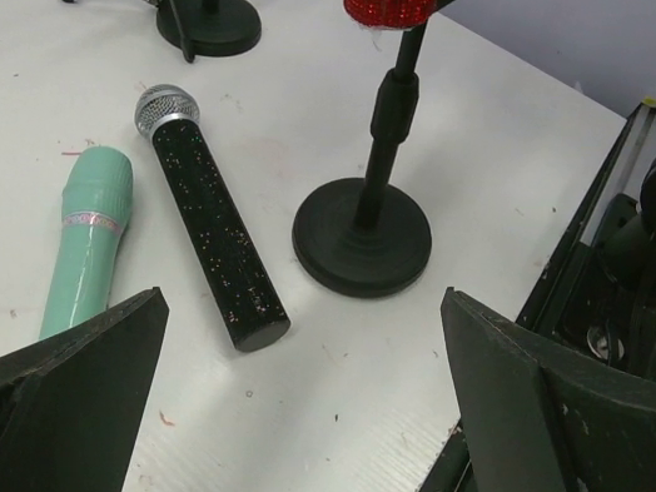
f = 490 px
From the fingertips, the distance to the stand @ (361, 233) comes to twenty-four centimetres.
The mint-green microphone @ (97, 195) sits thirty-two centimetres from the camera.
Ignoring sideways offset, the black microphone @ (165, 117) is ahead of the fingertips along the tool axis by twenty-three centimetres.
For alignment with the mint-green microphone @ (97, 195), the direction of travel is left.
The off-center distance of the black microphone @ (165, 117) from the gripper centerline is twelve centimetres left.
